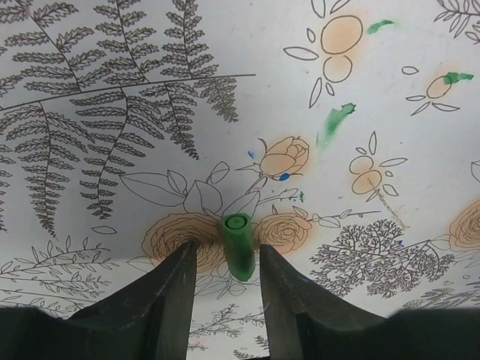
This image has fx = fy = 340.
how wide would u say the dark green cap at <237, 245> is -> 0.012 metres
